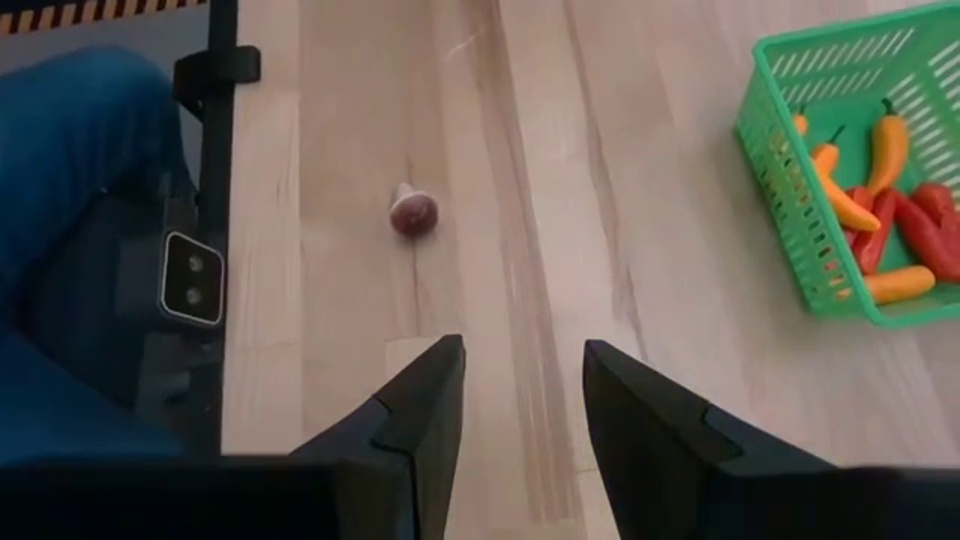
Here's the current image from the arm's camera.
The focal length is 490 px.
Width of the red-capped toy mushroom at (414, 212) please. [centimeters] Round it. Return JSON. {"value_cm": 3}
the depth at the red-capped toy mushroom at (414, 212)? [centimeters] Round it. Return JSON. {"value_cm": 26}
